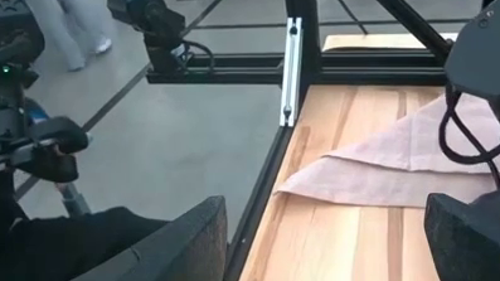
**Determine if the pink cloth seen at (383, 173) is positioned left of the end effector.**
no

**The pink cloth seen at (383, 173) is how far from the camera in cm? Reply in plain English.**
Estimated at 44.7 cm.

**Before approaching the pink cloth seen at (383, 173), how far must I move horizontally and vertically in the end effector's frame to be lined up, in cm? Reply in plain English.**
The gripper should go 9.3 cm right and 13.7 cm down.

